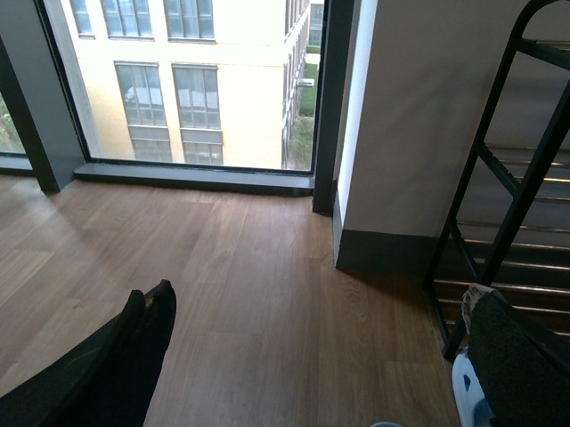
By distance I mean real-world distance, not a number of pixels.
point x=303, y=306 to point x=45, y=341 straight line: 50.9 cm
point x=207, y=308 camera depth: 74.3 cm
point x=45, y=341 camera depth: 68.3 cm
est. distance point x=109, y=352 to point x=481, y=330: 8.6 cm
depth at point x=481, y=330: 8.9 cm
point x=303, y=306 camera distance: 74.8 cm
